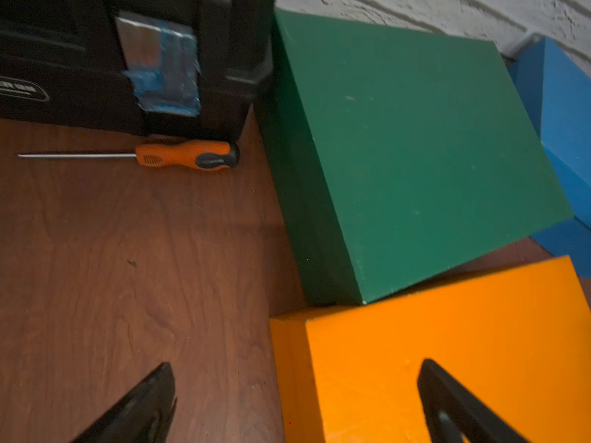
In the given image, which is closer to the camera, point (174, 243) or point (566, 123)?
point (174, 243)

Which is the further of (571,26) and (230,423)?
(571,26)

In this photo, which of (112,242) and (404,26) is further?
(404,26)

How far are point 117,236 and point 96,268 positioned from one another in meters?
0.031

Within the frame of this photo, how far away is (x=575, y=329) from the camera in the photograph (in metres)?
0.260

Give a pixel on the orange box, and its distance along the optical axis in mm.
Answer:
(448, 346), 201 mm

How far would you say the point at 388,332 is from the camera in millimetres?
185

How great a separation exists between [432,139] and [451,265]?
11.7 centimetres

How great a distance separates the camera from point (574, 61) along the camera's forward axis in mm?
475

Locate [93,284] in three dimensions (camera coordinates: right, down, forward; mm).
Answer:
(-184, 53, 229)

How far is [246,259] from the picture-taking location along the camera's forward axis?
27.8 centimetres

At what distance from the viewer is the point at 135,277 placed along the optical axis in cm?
24.1

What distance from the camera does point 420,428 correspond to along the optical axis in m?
0.177

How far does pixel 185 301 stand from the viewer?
0.249m

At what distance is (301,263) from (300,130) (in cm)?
13.4

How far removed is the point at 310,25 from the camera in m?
0.230

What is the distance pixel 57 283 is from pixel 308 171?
239 millimetres

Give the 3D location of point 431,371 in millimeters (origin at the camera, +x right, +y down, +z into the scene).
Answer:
(48, 49, 85)
